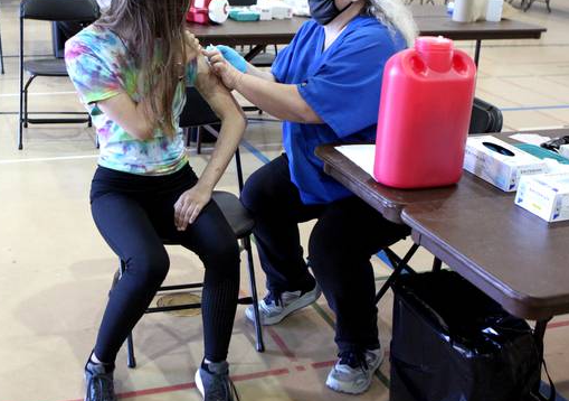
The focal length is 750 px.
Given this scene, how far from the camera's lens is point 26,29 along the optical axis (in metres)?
8.49

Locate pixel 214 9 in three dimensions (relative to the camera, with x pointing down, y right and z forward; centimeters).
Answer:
(-113, -42, 439)

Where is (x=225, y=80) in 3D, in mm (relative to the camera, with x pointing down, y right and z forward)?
(-405, -200, 2516)

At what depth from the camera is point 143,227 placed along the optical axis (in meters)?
2.37

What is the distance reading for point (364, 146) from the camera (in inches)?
94.0

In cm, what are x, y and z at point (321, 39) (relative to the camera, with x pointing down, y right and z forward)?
(-57, 13, 264)

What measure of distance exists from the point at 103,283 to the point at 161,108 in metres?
1.10

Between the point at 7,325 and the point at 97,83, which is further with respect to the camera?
the point at 7,325

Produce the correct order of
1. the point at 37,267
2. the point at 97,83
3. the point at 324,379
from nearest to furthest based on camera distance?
the point at 97,83
the point at 324,379
the point at 37,267

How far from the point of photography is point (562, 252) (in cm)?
178

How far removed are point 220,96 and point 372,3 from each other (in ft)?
1.98

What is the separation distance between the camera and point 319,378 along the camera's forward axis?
8.88 feet

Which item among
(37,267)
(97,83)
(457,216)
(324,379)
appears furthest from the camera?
(37,267)

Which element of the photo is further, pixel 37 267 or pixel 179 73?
pixel 37 267

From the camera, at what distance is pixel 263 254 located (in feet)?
10.0

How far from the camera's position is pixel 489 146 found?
7.38 feet

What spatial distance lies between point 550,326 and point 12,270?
225 cm

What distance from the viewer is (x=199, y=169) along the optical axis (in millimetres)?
4492

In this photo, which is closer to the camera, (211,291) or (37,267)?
(211,291)

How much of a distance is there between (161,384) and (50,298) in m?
0.74

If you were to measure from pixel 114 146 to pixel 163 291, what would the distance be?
899 millimetres

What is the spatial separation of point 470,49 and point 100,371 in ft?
24.3

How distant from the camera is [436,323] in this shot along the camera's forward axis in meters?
2.25
